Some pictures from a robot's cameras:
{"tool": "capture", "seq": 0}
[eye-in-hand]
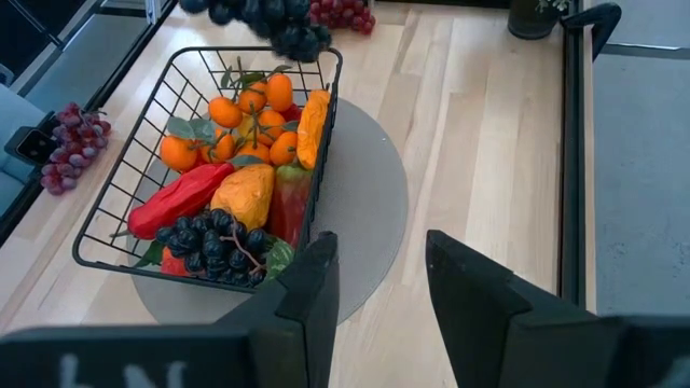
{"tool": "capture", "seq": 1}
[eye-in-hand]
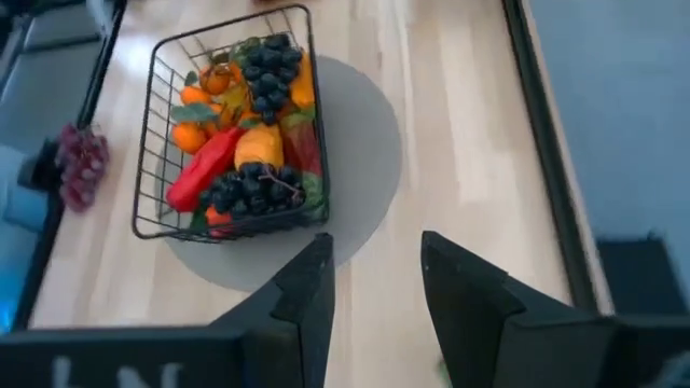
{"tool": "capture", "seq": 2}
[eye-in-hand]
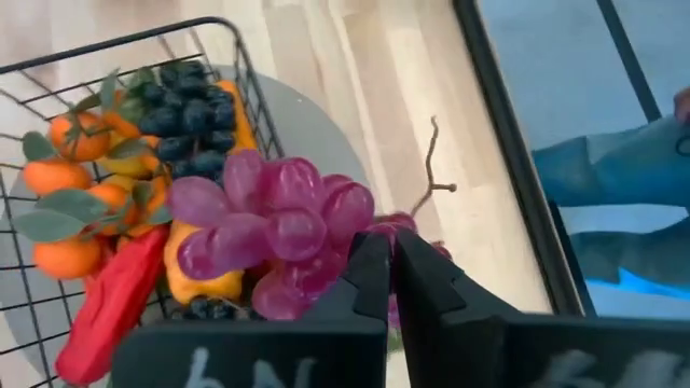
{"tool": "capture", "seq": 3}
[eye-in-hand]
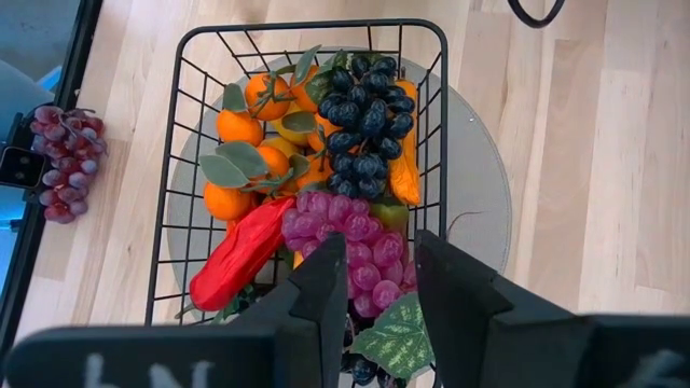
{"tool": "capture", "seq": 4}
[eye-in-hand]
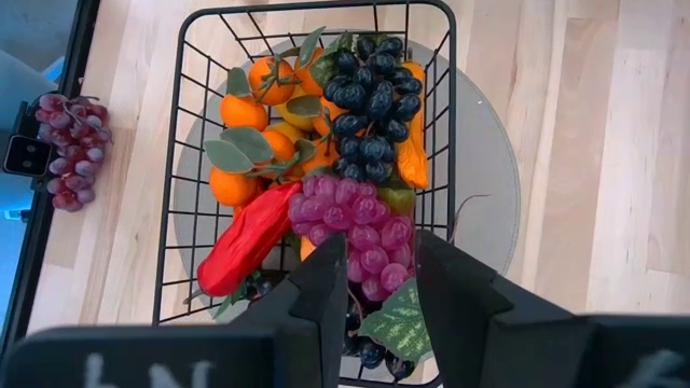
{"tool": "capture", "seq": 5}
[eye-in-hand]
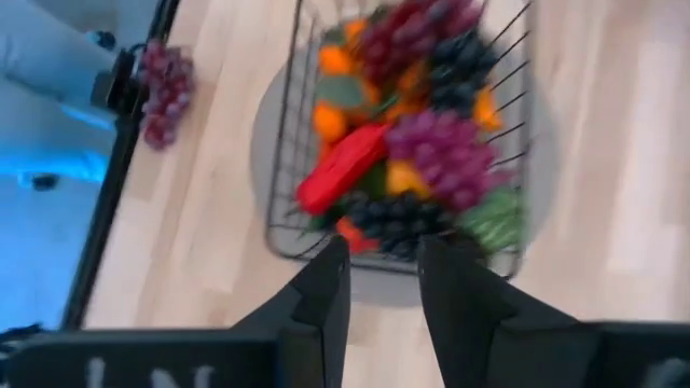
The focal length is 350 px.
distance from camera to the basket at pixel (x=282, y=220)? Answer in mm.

Roughly 441 mm

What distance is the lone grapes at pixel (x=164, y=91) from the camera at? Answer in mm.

Roughly 442 mm

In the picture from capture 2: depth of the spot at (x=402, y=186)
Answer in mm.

Roughly 404 mm

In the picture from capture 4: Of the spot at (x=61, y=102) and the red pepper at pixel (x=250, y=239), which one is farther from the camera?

The spot at (x=61, y=102)

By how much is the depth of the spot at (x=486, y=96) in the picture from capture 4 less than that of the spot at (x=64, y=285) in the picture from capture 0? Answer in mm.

83 mm

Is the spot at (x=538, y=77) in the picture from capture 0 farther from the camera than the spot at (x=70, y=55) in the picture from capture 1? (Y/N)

N

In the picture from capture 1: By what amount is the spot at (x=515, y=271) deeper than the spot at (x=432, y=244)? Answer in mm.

Roughly 302 mm

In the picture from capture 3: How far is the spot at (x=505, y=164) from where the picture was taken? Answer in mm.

Roughly 365 mm

